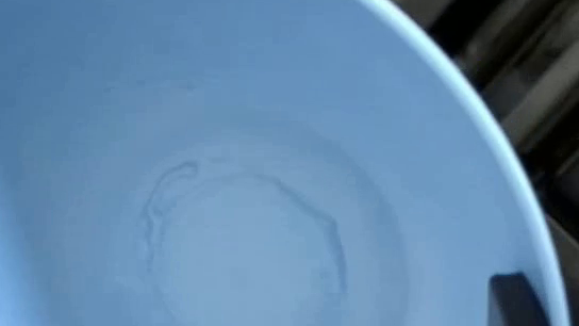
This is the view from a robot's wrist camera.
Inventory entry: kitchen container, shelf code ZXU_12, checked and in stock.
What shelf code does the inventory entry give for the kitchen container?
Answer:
The shelf code given is ZXU_12.
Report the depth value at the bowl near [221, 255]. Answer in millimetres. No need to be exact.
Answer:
About 208 mm.
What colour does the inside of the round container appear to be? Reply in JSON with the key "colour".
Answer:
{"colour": "light blue"}
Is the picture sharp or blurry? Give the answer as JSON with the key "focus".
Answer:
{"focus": "blurry"}
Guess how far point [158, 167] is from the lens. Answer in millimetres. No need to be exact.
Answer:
About 201 mm.
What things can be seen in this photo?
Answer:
A round, smooth container seen from above, a dark gripper tip at the lower right edge, and a dark striped surface in the background.
